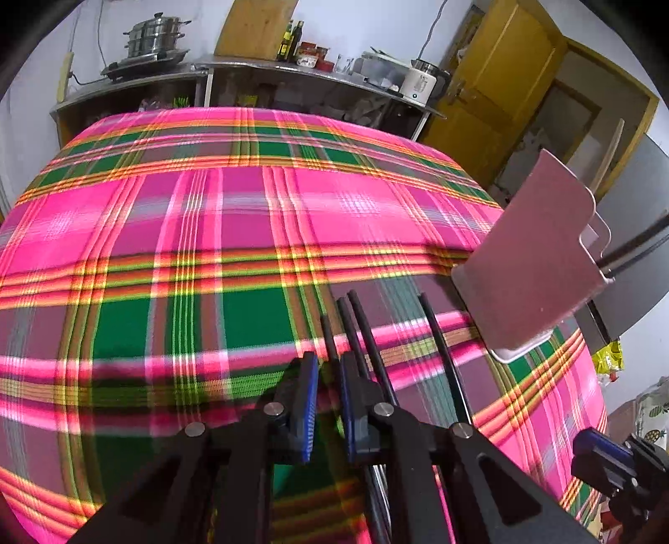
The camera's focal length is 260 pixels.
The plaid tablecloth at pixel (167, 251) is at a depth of 14 centimetres.
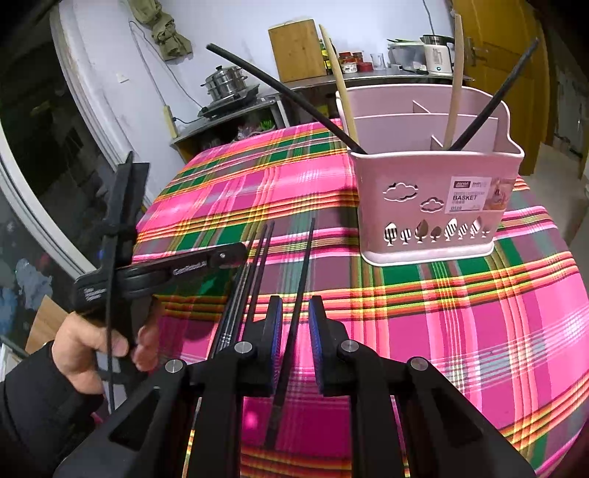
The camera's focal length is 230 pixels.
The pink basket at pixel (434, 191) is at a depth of 14 centimetres.
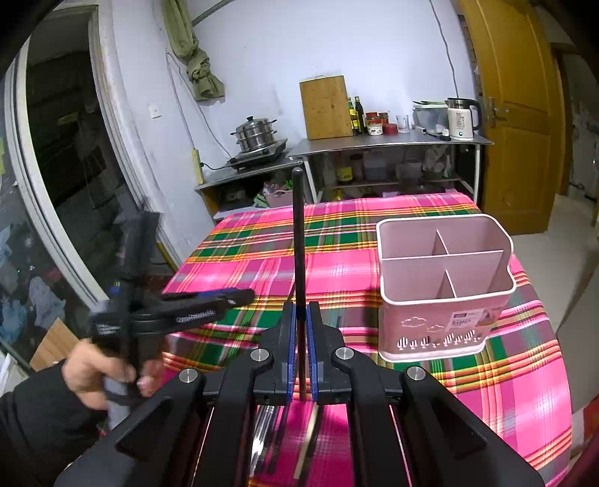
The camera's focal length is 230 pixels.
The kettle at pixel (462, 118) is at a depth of 82 centimetres.
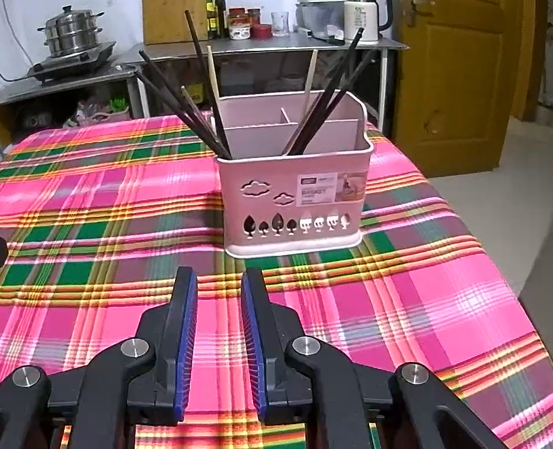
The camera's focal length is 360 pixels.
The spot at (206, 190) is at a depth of 47 centimetres.
